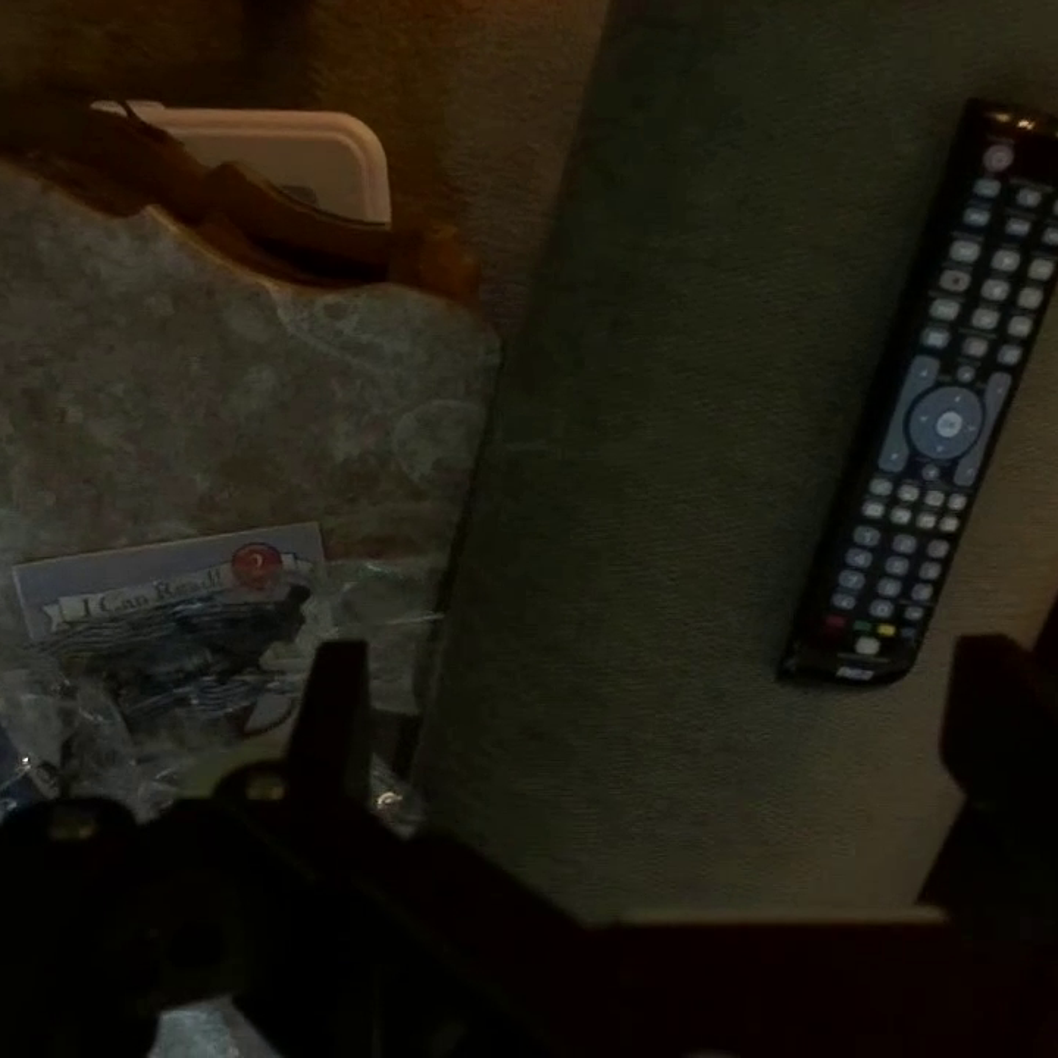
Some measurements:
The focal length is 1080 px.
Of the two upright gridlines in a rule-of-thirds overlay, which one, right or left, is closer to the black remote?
right

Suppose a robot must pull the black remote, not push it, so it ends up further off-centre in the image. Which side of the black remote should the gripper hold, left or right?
right

